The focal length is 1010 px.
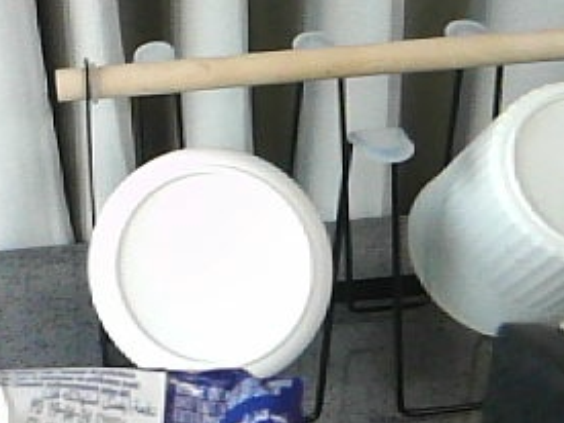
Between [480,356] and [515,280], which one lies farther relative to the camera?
[480,356]

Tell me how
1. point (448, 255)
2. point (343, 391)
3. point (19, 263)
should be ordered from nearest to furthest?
point (448, 255) → point (343, 391) → point (19, 263)

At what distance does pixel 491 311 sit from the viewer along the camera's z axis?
426 mm

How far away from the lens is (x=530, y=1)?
0.572 m

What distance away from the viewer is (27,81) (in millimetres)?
535

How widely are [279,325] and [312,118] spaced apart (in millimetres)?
249

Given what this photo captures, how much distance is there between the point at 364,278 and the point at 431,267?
11.7 cm

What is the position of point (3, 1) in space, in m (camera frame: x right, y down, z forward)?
(-0.143, -0.108, 0.502)

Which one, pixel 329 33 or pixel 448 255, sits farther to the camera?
pixel 329 33

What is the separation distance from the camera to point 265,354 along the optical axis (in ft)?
1.121

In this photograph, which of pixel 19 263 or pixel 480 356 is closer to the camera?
pixel 480 356

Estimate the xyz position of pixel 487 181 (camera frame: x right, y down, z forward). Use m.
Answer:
(0.073, -0.011, 0.381)

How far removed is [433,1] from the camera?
59.1 cm

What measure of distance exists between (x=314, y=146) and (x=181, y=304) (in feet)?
0.837

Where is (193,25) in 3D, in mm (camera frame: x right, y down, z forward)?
(-46, -99, 532)

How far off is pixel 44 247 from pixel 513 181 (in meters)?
0.319

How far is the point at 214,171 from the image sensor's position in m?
0.350

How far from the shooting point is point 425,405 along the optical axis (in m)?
0.484

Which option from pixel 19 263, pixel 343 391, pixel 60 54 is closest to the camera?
pixel 343 391

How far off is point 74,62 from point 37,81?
0.026 meters

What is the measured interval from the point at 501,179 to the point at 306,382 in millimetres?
164

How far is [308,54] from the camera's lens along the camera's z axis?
1.337ft

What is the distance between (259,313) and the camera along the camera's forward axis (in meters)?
0.343
